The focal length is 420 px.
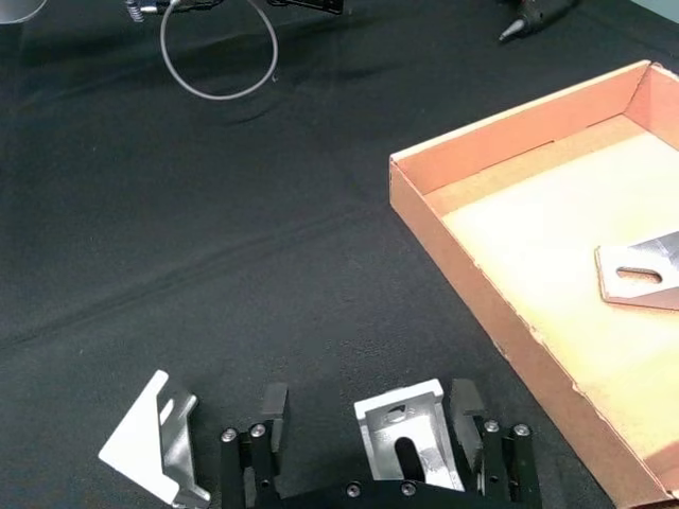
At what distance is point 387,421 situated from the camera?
0.182m

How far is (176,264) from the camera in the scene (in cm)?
26.4

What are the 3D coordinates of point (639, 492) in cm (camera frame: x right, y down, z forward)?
(11.1, 8.8, 15.4)

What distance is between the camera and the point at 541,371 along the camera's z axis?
18.3cm

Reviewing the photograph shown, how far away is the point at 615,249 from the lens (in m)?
0.235

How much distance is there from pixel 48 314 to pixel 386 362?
0.672ft

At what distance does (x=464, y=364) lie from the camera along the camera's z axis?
0.694 ft

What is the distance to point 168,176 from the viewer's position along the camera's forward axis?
0.312 m

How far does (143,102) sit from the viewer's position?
0.372m

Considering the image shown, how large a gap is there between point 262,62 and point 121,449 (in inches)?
13.64

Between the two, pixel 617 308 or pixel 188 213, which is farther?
pixel 188 213

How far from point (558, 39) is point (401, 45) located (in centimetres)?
14.3

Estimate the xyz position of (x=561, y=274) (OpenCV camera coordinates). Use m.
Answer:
(0.127, 0.011, 0.236)

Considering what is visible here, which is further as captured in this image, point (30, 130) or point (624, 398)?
point (30, 130)

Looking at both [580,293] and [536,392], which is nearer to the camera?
[536,392]

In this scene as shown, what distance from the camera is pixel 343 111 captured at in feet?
1.116

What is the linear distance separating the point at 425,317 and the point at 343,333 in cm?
4.6
